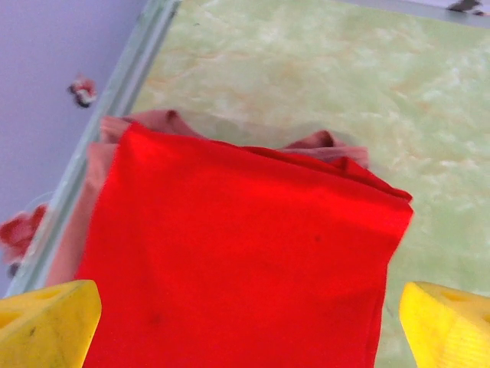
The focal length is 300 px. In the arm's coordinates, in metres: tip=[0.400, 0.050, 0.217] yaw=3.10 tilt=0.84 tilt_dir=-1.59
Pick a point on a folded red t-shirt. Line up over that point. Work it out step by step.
Folded red t-shirt: at (237, 260)
Where the gripper would land: (253, 282)
Gap right in the picture ≈ -0.013 m
Gap up in the picture ≈ 0.016 m
Picture right, in the arm's axes = (cos(yaw), sin(yaw)) = (cos(3.10), sin(3.10)) = (-0.999, 0.042)
Picture up, in the arm's axes = (-sin(yaw), cos(yaw)) = (-0.042, -0.999)
Move = gap right × picture right + gap up × picture up = -0.013 × (-0.999, 0.042) + 0.016 × (-0.042, -0.999) = (0.012, -0.017) m
Goal = tip + move = (0.400, 0.050) + (0.012, -0.017) = (0.412, 0.033) m
Distance to move = √(0.012² + (-0.017)²) = 0.021 m
Already lined up (within 0.02 m)? 0.021 ≥ 0.02, so no
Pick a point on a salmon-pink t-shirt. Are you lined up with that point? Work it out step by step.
Salmon-pink t-shirt: at (155, 122)
Where the gripper would land: (253, 282)
Gap right in the picture ≈ -0.106 m
Gap up in the picture ≈ 0.159 m
Picture right, in the arm's axes = (cos(yaw), sin(yaw)) = (cos(3.10), sin(3.10)) = (-0.999, 0.042)
Picture up, in the arm's axes = (-sin(yaw), cos(yaw)) = (-0.042, -0.999)
Move = gap right × picture right + gap up × picture up = -0.106 × (-0.999, 0.042) + 0.159 × (-0.042, -0.999) = (0.099, -0.163) m
Goal = tip + move = (0.400, 0.050) + (0.099, -0.163) = (0.499, -0.113) m
Distance to move = √(0.099² + (-0.163)²) = 0.191 m
Lined up (within 0.02 m)? 0.191 ≥ 0.02, so no
